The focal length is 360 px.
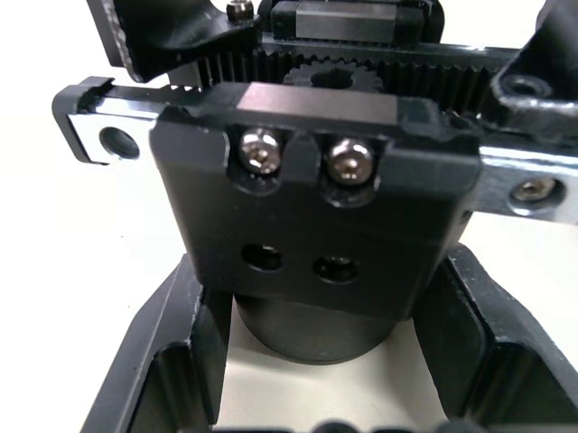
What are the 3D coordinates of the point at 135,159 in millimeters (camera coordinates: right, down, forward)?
(-24, -9, 57)

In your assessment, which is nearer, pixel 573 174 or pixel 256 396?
pixel 573 174

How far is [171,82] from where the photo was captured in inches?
2.62

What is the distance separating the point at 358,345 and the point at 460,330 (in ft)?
0.074

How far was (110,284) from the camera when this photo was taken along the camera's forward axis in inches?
3.89

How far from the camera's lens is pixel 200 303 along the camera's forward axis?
6.4 cm

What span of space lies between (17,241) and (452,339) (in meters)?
0.125

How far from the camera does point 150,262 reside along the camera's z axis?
0.104 m

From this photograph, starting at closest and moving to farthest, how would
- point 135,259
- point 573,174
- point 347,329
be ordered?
point 573,174 < point 347,329 < point 135,259

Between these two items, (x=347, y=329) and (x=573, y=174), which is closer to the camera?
(x=573, y=174)

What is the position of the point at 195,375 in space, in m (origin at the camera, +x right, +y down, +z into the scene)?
(-0.016, 0.028, 0.061)

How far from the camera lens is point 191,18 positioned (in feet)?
0.200

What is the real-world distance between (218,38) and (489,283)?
0.065 meters

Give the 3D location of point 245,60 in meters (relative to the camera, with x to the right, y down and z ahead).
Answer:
(-0.007, -0.027, 0.062)

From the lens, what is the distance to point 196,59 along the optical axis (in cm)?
6.2

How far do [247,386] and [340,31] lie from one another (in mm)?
77

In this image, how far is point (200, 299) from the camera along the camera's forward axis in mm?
65

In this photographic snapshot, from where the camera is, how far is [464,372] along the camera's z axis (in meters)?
0.061

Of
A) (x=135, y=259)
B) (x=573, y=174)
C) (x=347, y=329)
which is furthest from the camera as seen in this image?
(x=135, y=259)

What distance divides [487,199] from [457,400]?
0.124ft

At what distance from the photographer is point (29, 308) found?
95mm

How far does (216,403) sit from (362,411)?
0.107ft

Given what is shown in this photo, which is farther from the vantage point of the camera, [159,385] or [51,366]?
[51,366]
